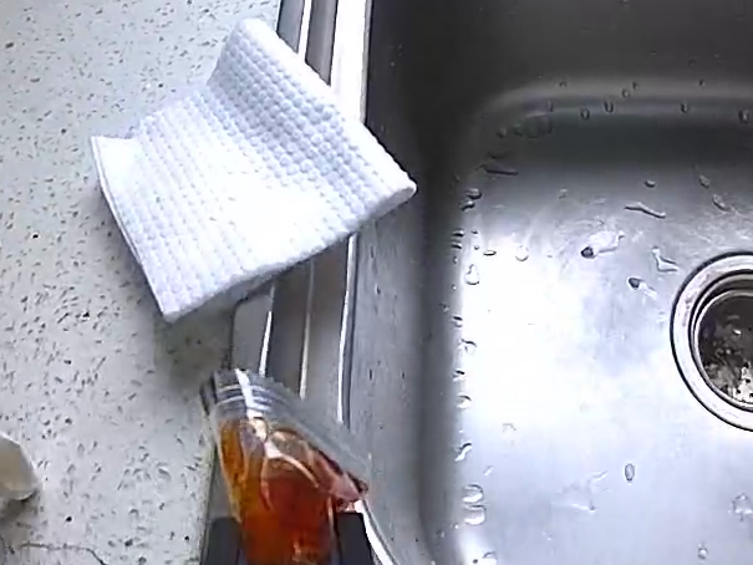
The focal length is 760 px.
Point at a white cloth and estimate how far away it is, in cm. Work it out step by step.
Position in the image: (254, 171)
Edge pixels: (125, 237), (337, 103)
Size in pixels = sqrt((337 - 125)^2 + (237 - 103)^2) = 251 px
True size: about 7.7 cm
Depth = focal length * true size / size in pixels = 760 * 7.7 / 251 = 23.3 cm
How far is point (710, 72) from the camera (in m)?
0.39
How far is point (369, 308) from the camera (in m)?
0.26
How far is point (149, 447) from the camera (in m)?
0.22
